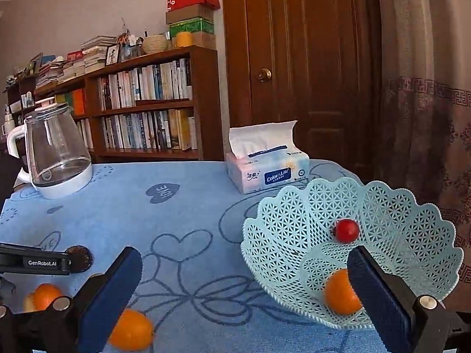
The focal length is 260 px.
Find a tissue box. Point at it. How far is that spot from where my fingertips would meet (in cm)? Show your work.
Where the fingertips would meet: pixel (244, 248), depth ≈ 12.9 cm
Tissue box: pixel (278, 165), depth ≈ 41.5 cm
Ahead = object depth − fingertip depth = 41.5 − 12.9 = 28.6 cm
Right of the fingertips ≈ 5.7 cm
Down from the fingertips ≈ -5.7 cm
Distance = √(ahead² + right² + down²) = √(28.6² + 5.7² + (-5.7)²) = 29.7 cm
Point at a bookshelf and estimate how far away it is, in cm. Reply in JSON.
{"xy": [204, 102], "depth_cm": 118.2}
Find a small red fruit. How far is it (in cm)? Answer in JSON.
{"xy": [345, 230], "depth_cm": 26.8}
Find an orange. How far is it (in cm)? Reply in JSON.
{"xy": [341, 298], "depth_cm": 17.9}
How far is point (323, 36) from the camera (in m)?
1.05
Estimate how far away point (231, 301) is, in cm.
21.8
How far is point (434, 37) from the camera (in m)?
0.55
